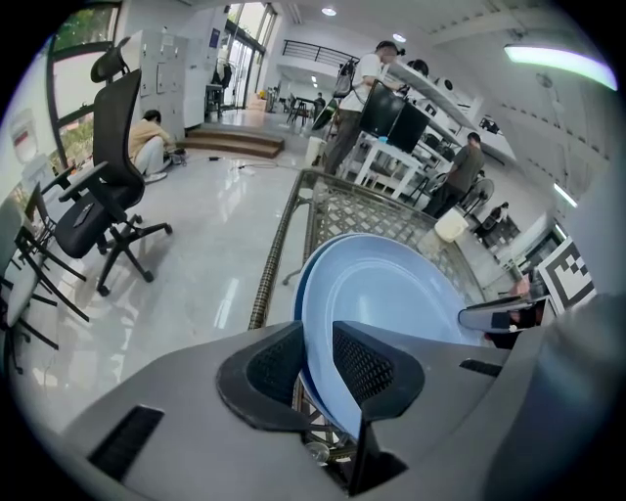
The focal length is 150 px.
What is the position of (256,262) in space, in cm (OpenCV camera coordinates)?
(-39.5, 8.5, 90.6)

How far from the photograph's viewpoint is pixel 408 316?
0.156m

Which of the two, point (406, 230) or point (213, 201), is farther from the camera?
point (213, 201)

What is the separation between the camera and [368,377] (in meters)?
0.066

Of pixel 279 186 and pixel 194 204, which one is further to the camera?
pixel 279 186

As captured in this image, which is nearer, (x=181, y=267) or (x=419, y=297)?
(x=419, y=297)

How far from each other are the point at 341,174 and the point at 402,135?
107.9 cm

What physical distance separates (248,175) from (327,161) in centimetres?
92.7

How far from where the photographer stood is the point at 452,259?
0.391 meters

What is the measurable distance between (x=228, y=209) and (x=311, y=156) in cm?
161.2

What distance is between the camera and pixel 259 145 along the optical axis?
1.938 m

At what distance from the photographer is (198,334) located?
0.555 meters

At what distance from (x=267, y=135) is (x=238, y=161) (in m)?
0.872

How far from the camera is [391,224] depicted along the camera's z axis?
1.248 ft

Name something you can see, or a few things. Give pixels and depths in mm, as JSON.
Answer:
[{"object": "top plate", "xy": [386, 294], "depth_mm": 160}]

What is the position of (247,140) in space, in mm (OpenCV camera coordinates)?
(-1121, -1743, 1912)

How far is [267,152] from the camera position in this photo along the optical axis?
185.9 centimetres

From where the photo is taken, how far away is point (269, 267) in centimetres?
17.8
